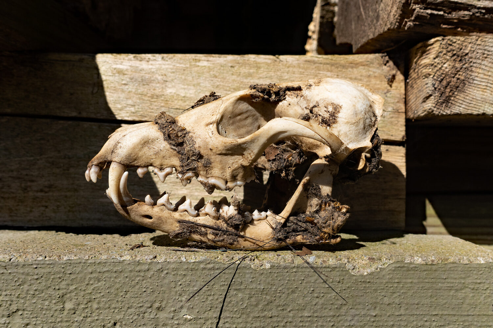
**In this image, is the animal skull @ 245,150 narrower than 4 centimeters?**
no

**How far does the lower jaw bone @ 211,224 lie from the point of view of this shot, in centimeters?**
18.3 centimeters

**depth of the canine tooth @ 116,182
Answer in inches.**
6.9 inches

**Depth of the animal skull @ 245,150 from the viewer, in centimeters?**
17.9 centimeters

